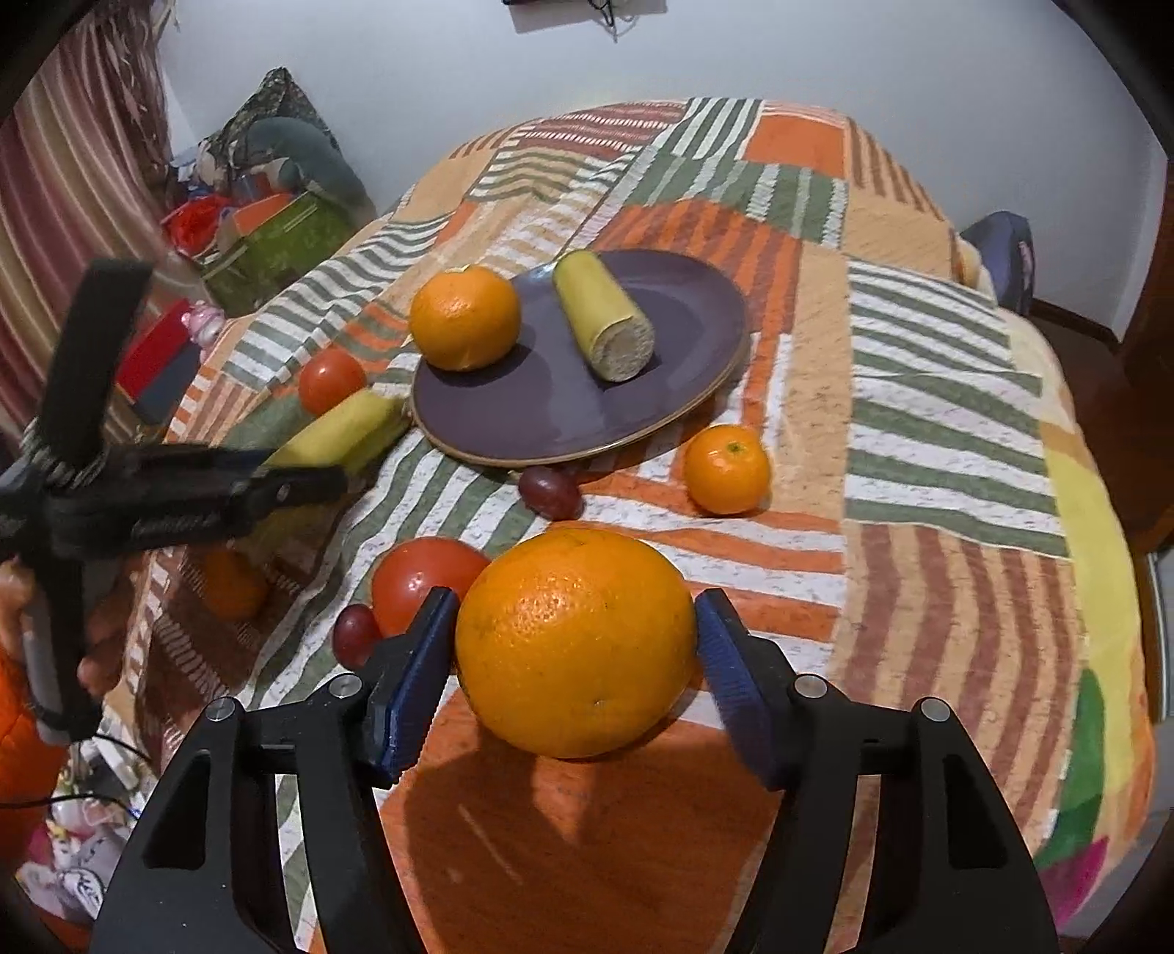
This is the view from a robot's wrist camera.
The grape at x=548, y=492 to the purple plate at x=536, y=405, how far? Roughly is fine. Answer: 69 millimetres
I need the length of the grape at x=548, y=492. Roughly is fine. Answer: 27 millimetres
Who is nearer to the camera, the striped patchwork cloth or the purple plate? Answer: The striped patchwork cloth
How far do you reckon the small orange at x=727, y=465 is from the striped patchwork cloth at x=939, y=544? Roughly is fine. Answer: 94 millimetres
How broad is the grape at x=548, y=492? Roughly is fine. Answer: 19 millimetres
